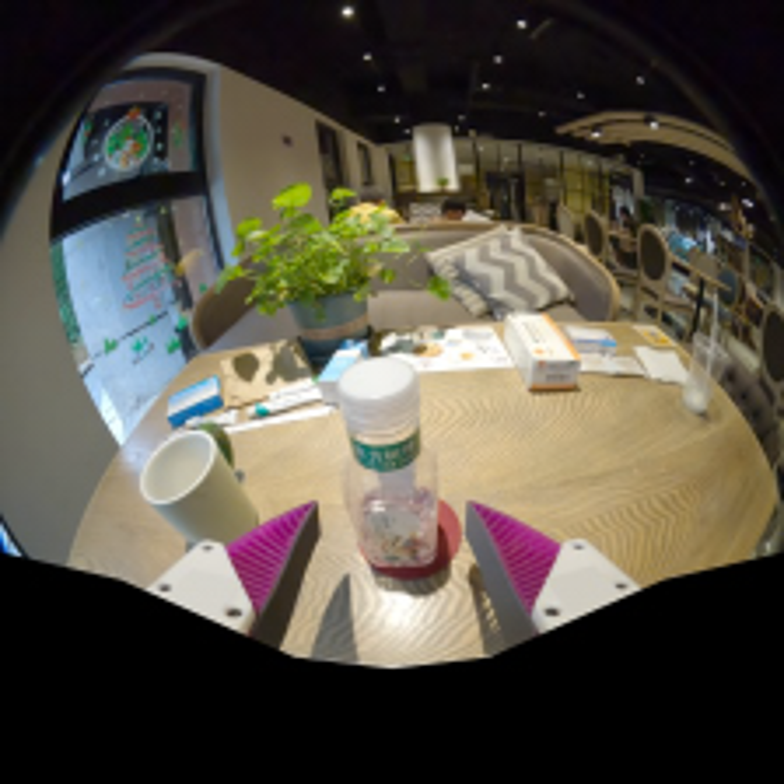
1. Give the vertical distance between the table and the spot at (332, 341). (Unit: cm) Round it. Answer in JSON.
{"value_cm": 4}
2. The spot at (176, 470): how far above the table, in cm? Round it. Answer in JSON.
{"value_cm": 7}
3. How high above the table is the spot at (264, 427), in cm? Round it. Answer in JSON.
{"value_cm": 0}
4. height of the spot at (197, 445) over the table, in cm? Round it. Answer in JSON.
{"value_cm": 9}
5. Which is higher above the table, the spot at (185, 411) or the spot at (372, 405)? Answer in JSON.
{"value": "spot at (372, 405)"}
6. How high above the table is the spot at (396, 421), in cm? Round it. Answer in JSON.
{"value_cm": 15}
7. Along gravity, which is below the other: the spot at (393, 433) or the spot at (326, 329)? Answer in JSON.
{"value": "spot at (326, 329)"}
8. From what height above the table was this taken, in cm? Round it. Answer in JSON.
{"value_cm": 24}
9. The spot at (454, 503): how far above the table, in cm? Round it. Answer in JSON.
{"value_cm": 0}
